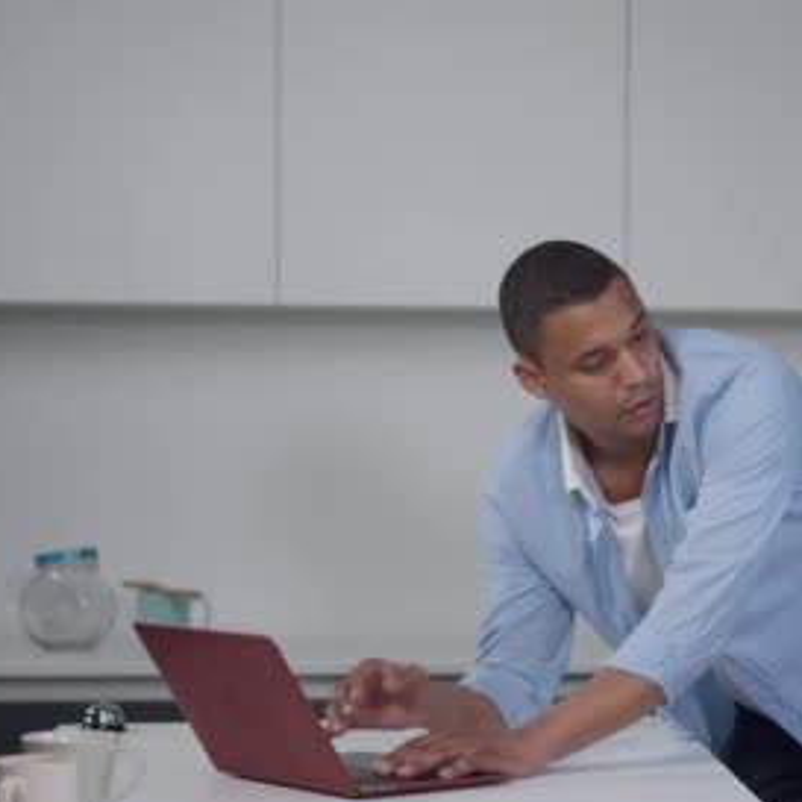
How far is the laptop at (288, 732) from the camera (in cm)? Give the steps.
Opposite edges: (135, 625), (501, 780)
Actual size ≈ 41.4 cm
Size in pixels = sqrt((501 - 135)^2 + (780 - 625)^2) = 397 px
Focal length ≈ 2070 px
Distance from the camera = focal length * actual size / size in pixels = 2070 * 41.4 / 397 = 215.9 cm
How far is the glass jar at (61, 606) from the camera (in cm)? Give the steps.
Opposite edges: (67, 548), (67, 652)
Actual size ≈ 19.9 cm
Size in pixels = 652 - 548 = 104 px
Distance from the camera = focal length * actual size / size in pixels = 2070 * 19.9 / 104 = 396.1 cm
